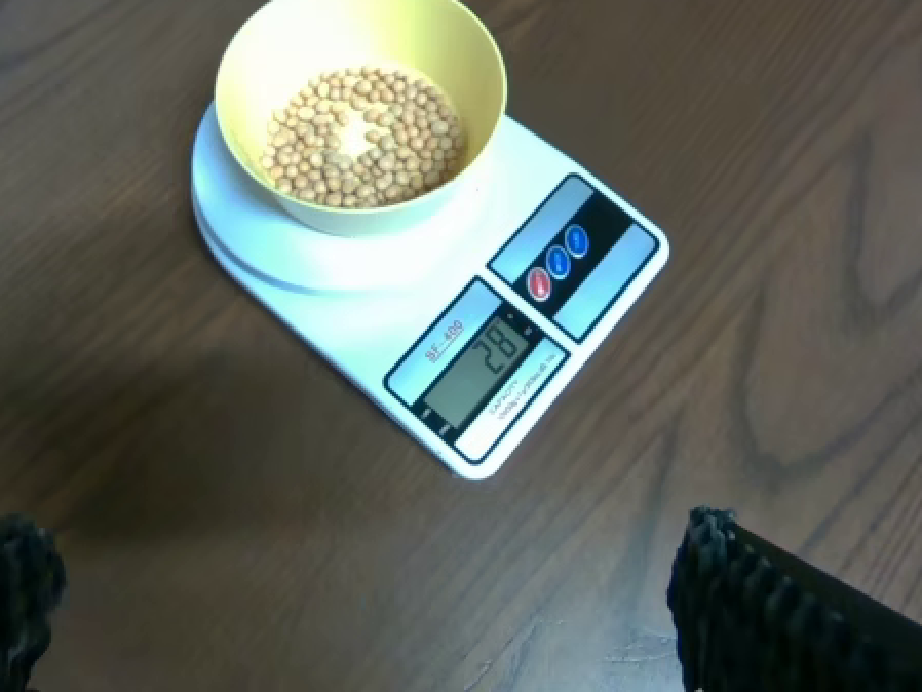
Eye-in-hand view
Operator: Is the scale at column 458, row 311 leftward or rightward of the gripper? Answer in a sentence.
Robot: Measured against the claw, the scale lies right.
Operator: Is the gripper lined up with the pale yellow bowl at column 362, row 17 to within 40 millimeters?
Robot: no
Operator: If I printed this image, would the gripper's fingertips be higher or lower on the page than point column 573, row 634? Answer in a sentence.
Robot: The gripper's fingertips are higher in the image.
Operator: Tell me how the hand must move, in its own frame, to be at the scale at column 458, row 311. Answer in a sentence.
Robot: In gripper coordinates, the offset from the fingertips to the scale at column 458, row 311 is 40 millimeters to the right, 55 millimeters down and 201 millimeters forward.
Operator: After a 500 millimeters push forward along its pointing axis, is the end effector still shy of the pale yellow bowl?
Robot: no
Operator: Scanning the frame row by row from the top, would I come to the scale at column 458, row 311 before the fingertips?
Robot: Yes.
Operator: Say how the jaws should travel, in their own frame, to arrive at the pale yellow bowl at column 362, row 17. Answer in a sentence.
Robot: Move 4 millimeters to the left, 64 millimeters up and 262 millimeters forward.
